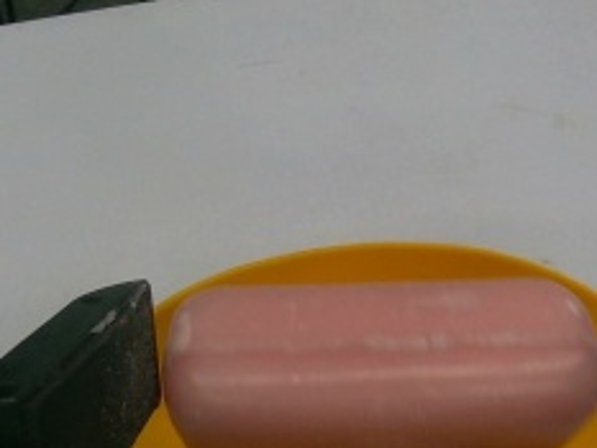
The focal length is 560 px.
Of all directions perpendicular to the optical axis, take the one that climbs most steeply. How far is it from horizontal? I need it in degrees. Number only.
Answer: 35
